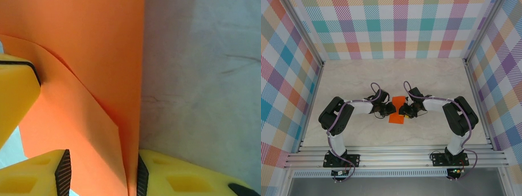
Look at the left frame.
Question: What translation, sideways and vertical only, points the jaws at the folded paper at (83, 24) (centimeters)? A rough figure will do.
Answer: Just 1 centimeter to the left and 5 centimeters up.

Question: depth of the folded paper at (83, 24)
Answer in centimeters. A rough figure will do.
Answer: Roughly 8 centimeters from the viewpoint.

